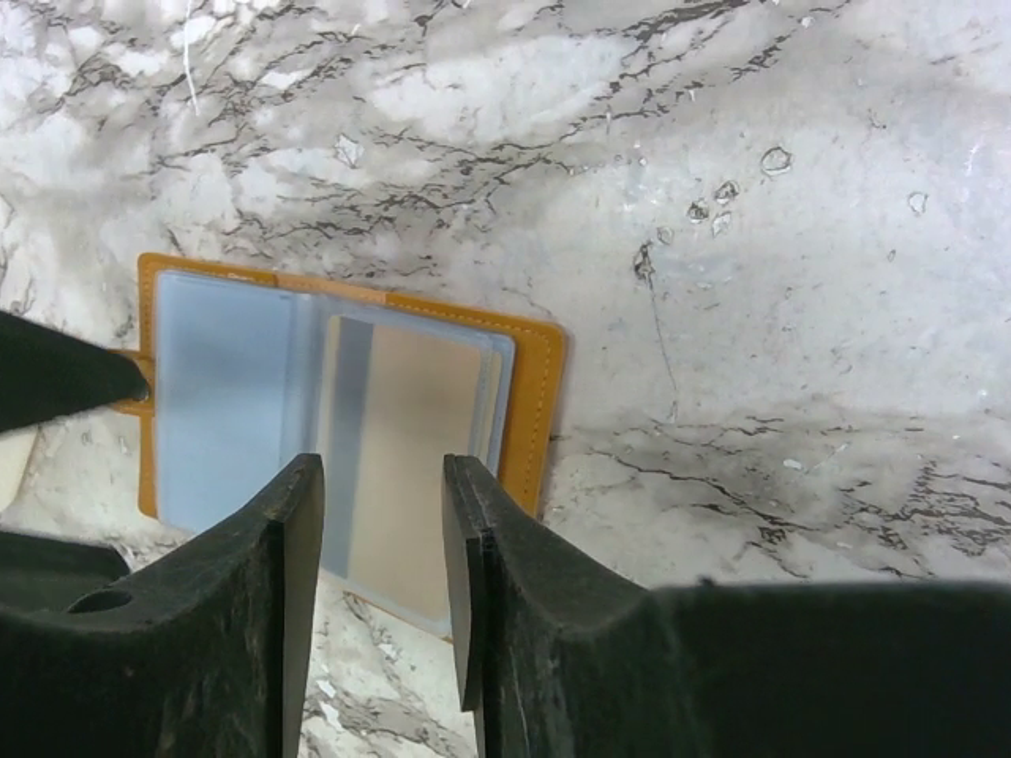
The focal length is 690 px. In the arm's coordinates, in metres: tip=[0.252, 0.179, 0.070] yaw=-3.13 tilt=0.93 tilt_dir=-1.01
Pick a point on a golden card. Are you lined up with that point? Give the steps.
Golden card: pixel (411, 458)
Spot straight below the gripper: (490, 431)
Offset right in the picture ≈ -0.025 m
Offset up in the picture ≈ -0.011 m
Picture right, in the arm's axes = (cos(yaw), sin(yaw)) = (cos(-3.13), sin(-3.13)) = (-1.000, -0.012)
Picture up, in the arm's axes = (-sin(yaw), cos(yaw)) = (0.012, -1.000)
Move = offset right × picture right + offset up × picture up = -0.025 × (-1.000, -0.012) + (-0.011) × (0.012, -1.000) = (0.025, 0.011) m
Target = tip + move = (0.252, 0.179) + (0.025, 0.011) = (0.277, 0.190) m
Distance to move = √(0.025² + 0.011²) = 0.027 m
Lined up (within 0.02 m)? 0.027 ≥ 0.02, so no
